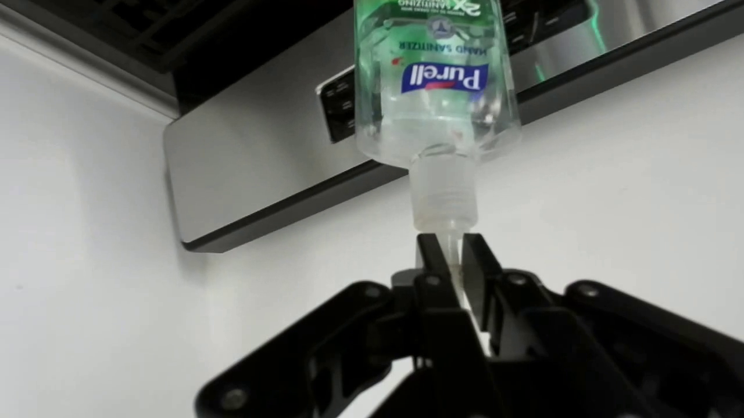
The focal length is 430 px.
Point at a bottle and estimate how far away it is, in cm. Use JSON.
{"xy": [436, 110], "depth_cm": 17.7}
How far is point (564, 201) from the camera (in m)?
0.43
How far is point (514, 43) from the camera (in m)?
0.38
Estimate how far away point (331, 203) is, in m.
0.50
